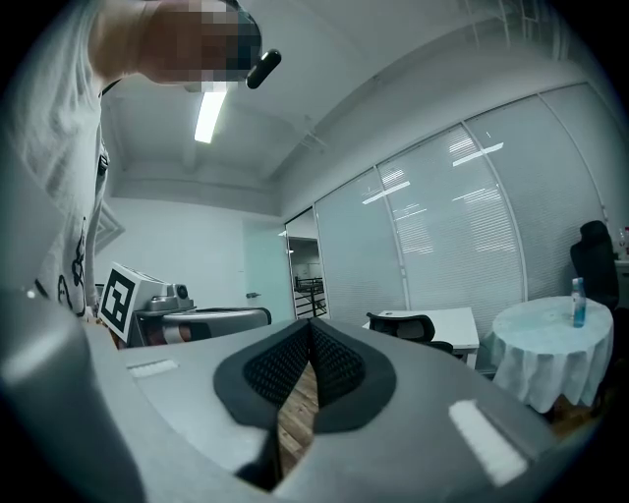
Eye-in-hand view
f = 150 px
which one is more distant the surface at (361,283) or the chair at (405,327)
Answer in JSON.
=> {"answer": "surface at (361,283)"}
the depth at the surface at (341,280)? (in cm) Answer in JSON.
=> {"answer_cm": 212.2}
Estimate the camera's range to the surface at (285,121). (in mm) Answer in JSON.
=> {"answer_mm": 2022}
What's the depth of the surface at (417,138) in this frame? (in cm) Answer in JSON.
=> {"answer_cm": 130.5}
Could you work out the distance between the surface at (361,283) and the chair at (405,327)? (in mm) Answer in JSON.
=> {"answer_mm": 1255}
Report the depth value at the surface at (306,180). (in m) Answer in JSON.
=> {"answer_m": 2.748}
